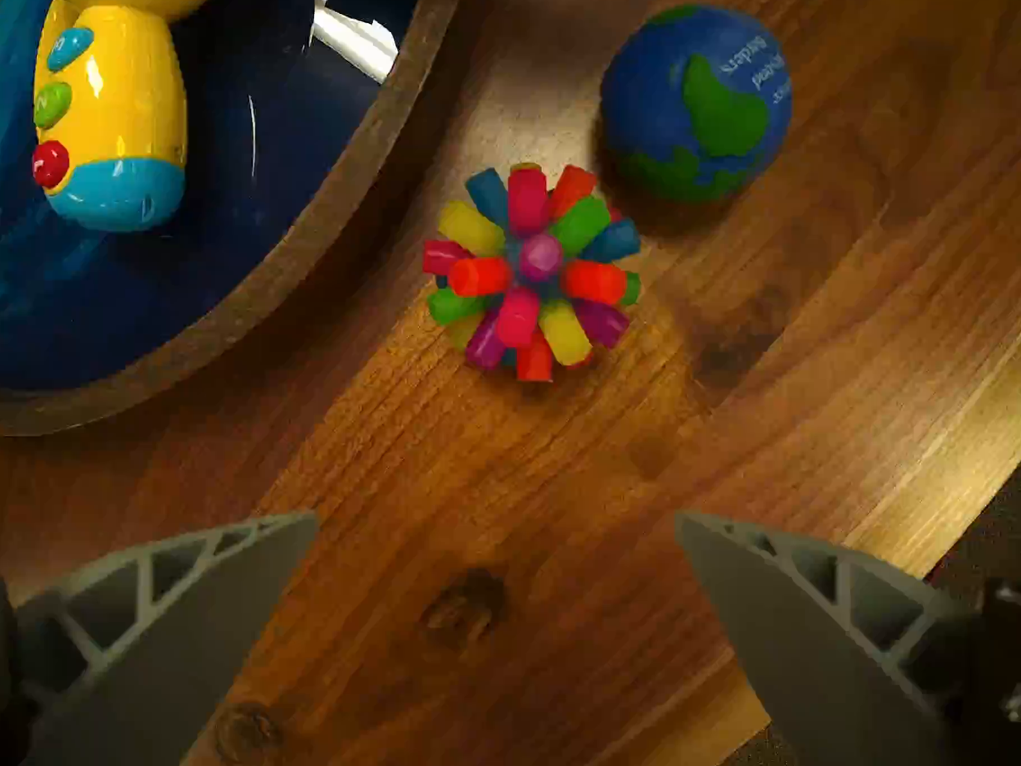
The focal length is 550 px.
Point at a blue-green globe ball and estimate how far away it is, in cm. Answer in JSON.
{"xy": [697, 88], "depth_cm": 15.2}
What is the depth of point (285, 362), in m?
0.24
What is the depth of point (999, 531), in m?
0.92
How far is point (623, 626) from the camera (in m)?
0.24
